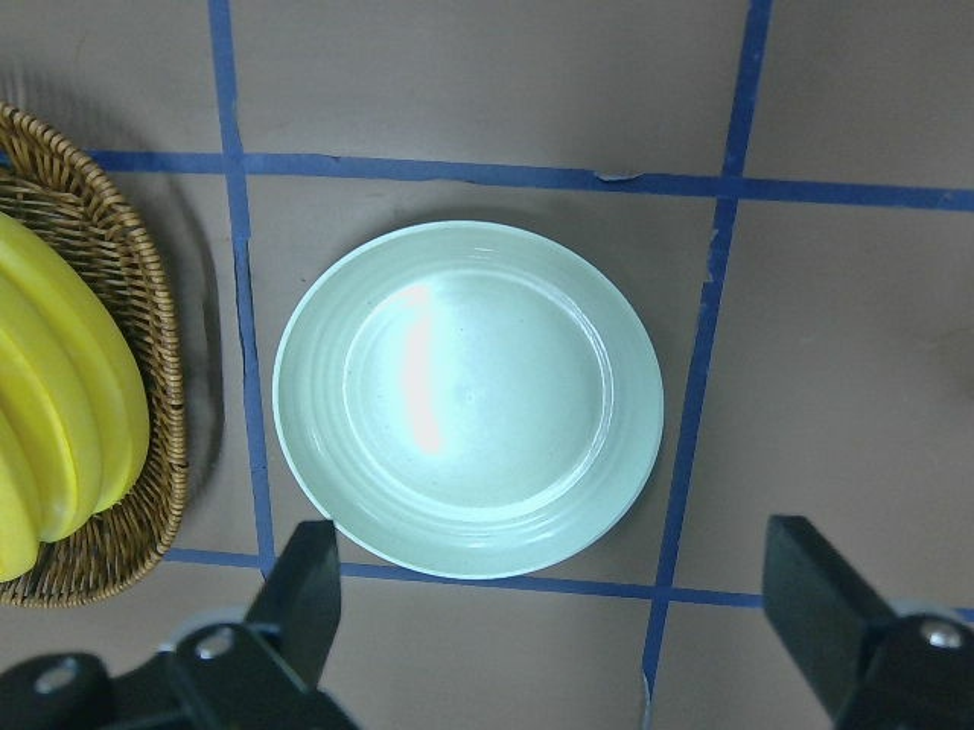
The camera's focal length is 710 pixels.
the plate @ x=467, y=387 width estimate:
20 cm.
the basket depth:
35 cm.
